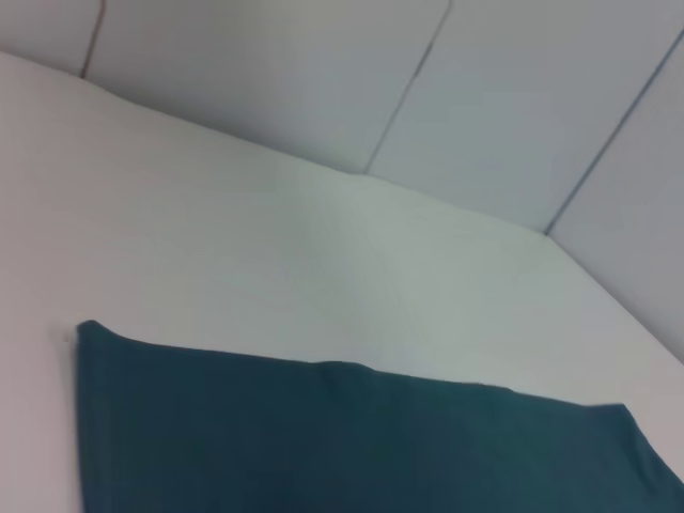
Give the 3D distance separating the spot at pixel column 313, row 251 and the spot at pixel column 375, row 347. (Unit: cm) 14.1 centimeters
The spot at pixel column 375, row 347 — depth in cm? 55.1 centimeters
Which is farther from the spot the photo was taken from, the spot at pixel column 241, row 207 or the spot at pixel column 383, row 468? The spot at pixel column 241, row 207
which is deeper the spot at pixel column 299, row 253 or the spot at pixel column 440, row 190 The spot at pixel column 440, row 190
I need to know: is the spot at pixel column 586, row 470 over 20 centimeters from the camera? (yes/no) Yes
Judging from the image, how far is the spot at pixel column 440, row 190 from the spot at pixel column 241, row 207 in cm? 43.3 centimeters
